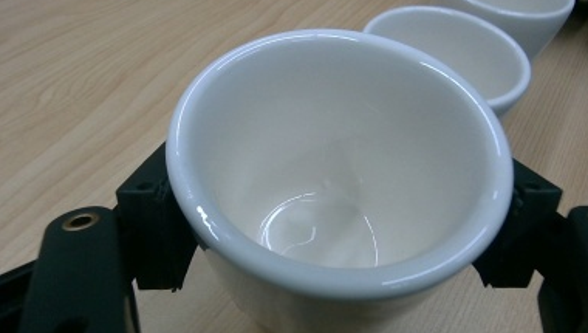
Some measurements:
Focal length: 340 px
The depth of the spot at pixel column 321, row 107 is 11.3 centimeters.
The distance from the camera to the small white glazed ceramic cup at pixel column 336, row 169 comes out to 13.0 centimeters.
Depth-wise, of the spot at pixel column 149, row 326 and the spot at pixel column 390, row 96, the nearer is the spot at pixel column 390, row 96.
